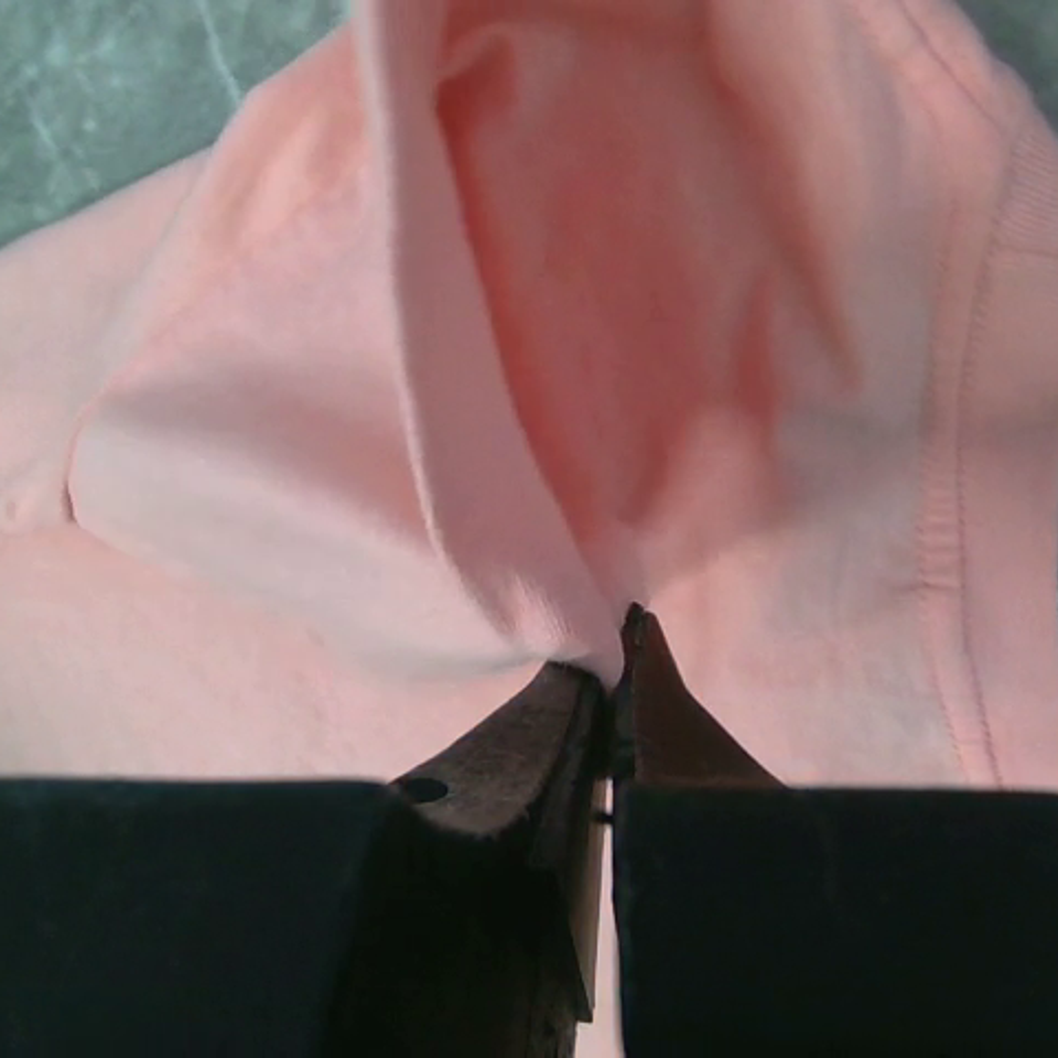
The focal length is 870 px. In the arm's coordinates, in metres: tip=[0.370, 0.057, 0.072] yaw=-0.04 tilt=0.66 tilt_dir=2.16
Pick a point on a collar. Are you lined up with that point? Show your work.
Collar: pixel (1017, 486)
Where the gripper would land if it went straight down: (723, 536)
Gap right in the image ≈ 0.057 m
Gap up in the image ≈ 0.016 m
Image right, in the arm's axes = (cos(yaw), sin(yaw)) = (cos(-0.04), sin(-0.04)) = (0.999, -0.040)
Image up, in the arm's axes = (-sin(yaw), cos(yaw)) = (0.040, 0.999)
Move = gap right * image right + gap up * image up = 0.057 * (0.999, -0.040) + 0.016 * (0.040, 0.999) = (0.058, 0.014) m
Goal = tip + move = (0.370, 0.057) + (0.058, 0.014) = (0.428, 0.071) m
Length of the move = sqrt(0.058^2 + 0.014^2) = 0.060 m
Lined up (within 0.02 m)? 0.060 >= 0.02, so no
